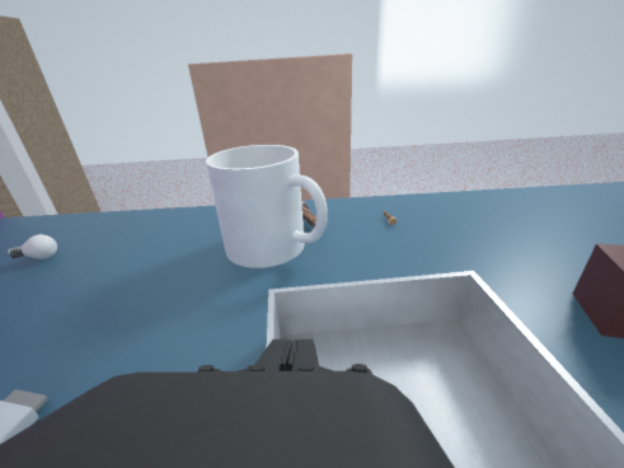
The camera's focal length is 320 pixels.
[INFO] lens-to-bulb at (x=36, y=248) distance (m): 0.34
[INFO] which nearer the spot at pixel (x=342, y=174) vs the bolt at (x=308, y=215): bolt at (x=308, y=215)
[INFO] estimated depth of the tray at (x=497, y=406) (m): 0.18
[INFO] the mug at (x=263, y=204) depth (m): 0.29
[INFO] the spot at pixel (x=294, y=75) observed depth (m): 1.49
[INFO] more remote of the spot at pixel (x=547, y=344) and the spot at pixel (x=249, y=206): spot at pixel (x=249, y=206)
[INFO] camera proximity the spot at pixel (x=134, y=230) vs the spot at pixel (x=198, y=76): spot at pixel (x=134, y=230)
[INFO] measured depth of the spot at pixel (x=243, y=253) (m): 0.31
